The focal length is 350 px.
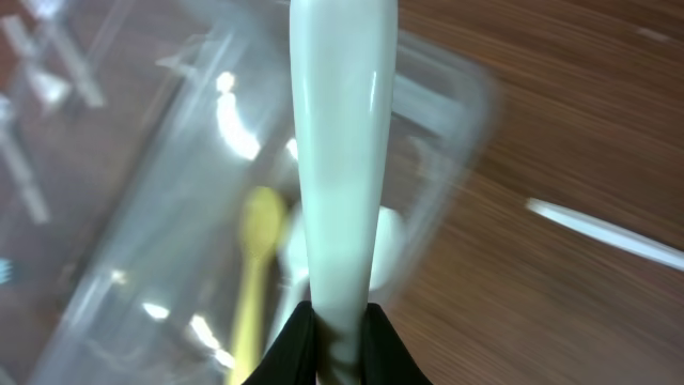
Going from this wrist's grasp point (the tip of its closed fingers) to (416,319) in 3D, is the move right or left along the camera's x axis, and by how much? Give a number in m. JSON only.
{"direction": "right", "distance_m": 0.054}

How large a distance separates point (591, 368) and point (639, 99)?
0.172 m

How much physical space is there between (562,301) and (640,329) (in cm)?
4.3

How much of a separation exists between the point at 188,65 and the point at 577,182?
1.060 ft

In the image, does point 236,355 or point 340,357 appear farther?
point 236,355

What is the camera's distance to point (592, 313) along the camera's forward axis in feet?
0.700

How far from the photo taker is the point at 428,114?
0.253 m

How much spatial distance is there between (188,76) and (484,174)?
0.864ft

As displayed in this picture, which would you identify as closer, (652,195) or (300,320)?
(300,320)

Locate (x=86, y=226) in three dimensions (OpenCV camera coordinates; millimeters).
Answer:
(-236, 33, 321)

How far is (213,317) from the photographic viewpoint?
10.89 inches

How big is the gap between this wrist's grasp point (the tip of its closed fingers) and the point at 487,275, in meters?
0.170

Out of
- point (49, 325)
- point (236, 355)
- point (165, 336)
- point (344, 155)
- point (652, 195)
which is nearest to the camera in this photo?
point (344, 155)

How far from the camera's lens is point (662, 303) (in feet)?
0.675

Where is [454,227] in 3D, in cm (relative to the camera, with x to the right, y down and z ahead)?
(8.0, 2.5, 24.0)

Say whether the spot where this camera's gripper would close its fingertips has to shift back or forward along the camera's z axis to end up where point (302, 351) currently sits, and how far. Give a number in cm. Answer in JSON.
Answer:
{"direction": "back", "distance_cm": 2.9}

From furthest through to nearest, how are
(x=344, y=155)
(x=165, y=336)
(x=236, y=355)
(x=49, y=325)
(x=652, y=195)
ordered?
(x=49, y=325) > (x=165, y=336) > (x=236, y=355) > (x=652, y=195) > (x=344, y=155)

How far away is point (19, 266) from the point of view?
1.099ft

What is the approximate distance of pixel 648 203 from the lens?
0.213 meters

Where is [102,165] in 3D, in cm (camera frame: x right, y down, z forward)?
(-22.4, -2.5, 32.5)

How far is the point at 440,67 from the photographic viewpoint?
0.255 meters

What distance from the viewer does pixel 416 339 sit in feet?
0.778

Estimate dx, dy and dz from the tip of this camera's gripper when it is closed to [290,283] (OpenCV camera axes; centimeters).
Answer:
(-3.6, 3.5, 16.6)

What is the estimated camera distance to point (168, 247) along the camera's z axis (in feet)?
0.970

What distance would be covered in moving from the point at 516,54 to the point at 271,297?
25.1 centimetres

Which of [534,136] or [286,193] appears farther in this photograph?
[286,193]

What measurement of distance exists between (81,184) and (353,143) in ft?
1.164
